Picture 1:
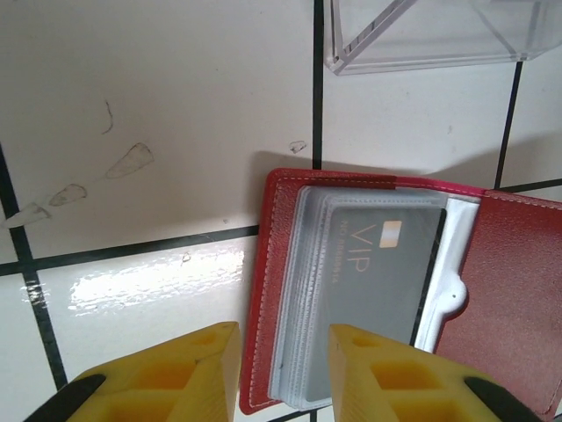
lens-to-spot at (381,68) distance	129 millimetres
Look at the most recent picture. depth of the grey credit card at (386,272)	143 millimetres
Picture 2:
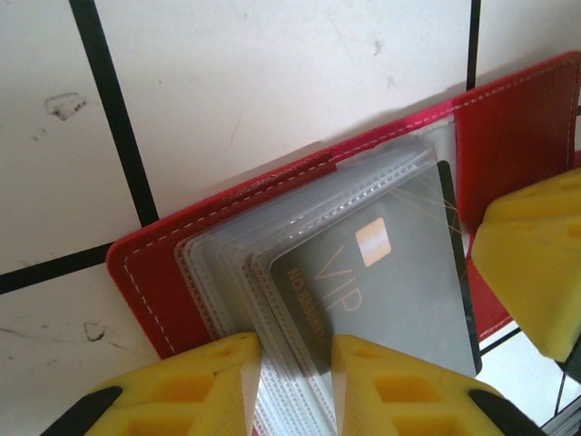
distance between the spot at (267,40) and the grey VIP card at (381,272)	62 millimetres
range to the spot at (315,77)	86 millimetres
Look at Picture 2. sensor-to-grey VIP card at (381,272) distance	92 millimetres
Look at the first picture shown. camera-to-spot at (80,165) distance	104 millimetres
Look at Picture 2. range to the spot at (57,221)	70 millimetres
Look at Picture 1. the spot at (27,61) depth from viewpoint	92 millimetres
